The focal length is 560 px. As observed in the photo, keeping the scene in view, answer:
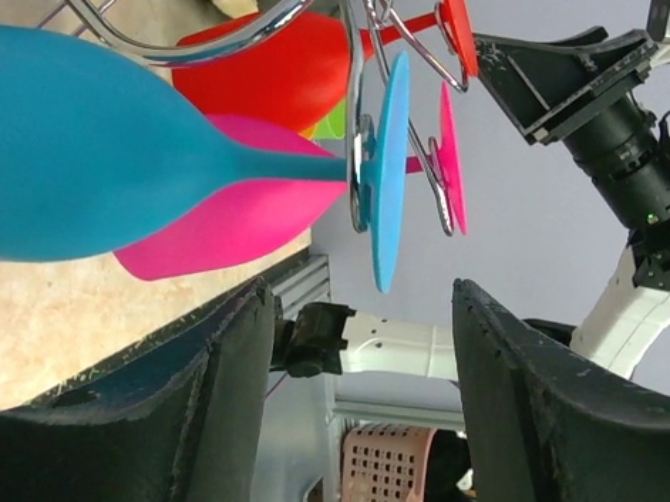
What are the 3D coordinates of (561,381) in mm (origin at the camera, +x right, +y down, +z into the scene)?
(33, 19, 79)

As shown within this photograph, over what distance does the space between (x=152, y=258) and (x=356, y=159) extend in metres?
0.153

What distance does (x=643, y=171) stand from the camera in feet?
1.305

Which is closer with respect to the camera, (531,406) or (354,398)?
(531,406)

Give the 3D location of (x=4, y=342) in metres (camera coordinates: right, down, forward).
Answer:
(-0.249, 0.068, 0.432)

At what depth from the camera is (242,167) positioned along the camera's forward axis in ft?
0.566

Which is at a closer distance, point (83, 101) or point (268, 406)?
point (83, 101)

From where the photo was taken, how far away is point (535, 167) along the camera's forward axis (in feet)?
2.843

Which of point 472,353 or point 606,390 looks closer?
point 606,390

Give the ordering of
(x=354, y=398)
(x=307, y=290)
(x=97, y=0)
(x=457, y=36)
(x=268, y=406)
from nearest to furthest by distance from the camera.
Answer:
(x=457, y=36)
(x=97, y=0)
(x=268, y=406)
(x=307, y=290)
(x=354, y=398)

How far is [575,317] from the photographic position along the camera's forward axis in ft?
2.980

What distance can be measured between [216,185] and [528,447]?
12.2cm

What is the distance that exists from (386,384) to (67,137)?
38.89 inches

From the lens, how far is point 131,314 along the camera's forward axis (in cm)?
56.1

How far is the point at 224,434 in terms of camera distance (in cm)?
10.1

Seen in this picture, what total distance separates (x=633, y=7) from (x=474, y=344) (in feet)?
2.846

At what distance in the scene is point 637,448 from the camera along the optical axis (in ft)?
0.156

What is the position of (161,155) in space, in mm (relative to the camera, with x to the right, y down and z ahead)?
(-48, -27, 156)

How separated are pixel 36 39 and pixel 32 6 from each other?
35.8 cm

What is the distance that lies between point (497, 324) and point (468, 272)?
868 mm

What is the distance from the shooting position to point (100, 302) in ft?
1.710

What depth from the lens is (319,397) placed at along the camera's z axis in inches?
40.11

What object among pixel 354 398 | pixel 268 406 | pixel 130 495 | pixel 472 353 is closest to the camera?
pixel 130 495
